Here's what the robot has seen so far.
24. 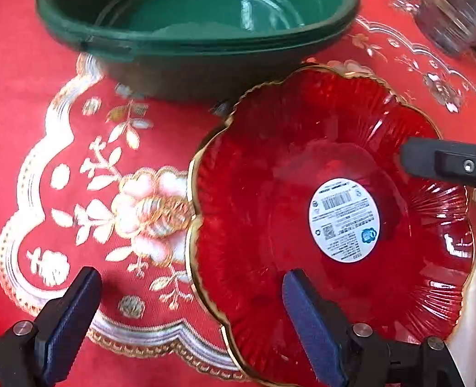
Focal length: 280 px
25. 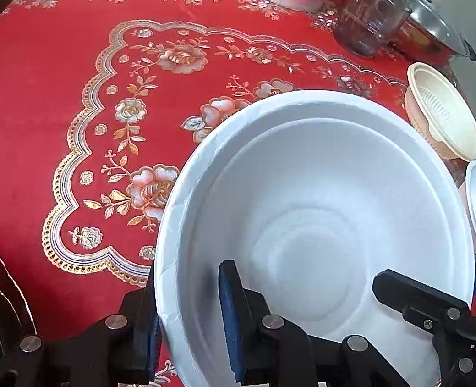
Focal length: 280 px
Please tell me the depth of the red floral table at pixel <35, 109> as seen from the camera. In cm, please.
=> 19.7
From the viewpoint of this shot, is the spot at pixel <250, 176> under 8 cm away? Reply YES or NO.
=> NO
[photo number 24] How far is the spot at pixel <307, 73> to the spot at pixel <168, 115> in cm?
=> 7.4
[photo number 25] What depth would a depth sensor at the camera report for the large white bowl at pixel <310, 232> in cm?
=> 14.6
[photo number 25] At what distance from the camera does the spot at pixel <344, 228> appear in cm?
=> 14.9
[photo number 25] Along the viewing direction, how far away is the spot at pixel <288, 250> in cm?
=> 14.1
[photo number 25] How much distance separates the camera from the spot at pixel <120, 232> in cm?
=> 17.9
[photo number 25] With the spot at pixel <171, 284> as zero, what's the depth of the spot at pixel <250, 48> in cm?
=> 19.5
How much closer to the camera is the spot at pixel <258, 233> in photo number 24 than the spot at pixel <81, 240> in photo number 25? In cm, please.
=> 4.5
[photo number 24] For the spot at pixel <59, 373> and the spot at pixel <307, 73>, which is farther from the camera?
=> spot at pixel <307, 73>
